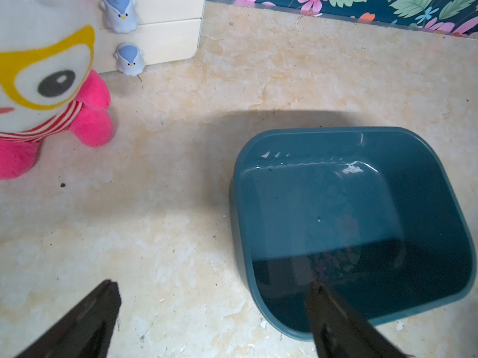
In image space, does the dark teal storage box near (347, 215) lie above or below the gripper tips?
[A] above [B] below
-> A
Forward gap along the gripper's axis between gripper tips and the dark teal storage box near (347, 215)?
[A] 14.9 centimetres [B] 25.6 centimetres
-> A
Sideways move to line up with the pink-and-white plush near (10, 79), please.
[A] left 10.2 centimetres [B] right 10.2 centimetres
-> A
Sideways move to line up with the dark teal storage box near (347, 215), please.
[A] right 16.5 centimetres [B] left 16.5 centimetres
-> A
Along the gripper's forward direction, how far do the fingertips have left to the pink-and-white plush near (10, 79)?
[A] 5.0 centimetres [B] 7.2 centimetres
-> A
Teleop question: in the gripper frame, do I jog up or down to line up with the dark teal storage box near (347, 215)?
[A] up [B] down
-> B
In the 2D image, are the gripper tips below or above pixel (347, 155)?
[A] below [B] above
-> A
